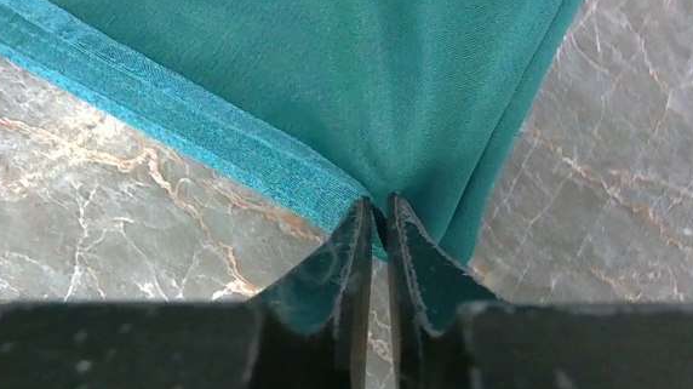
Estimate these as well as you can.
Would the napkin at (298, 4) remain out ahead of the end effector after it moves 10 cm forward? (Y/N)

N.

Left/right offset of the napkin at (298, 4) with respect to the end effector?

2.5 cm to the left.

